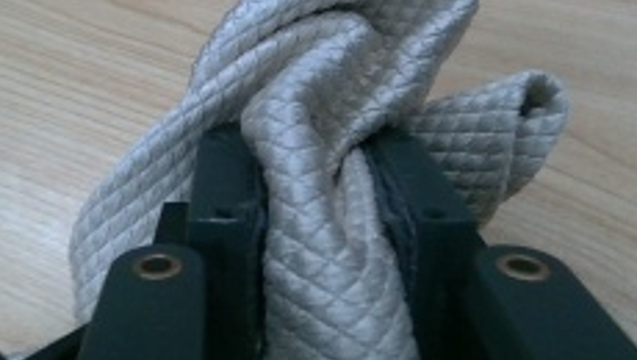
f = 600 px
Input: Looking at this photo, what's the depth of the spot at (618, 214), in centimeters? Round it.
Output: Around 14 cm.
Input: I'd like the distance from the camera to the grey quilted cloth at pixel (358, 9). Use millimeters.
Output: Around 93 mm.
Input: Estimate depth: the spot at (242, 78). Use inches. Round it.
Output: Around 4 in.
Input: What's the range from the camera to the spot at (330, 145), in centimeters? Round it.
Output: Around 9 cm.
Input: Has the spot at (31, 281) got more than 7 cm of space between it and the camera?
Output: Yes.
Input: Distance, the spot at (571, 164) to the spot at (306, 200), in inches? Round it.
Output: Around 3 in.
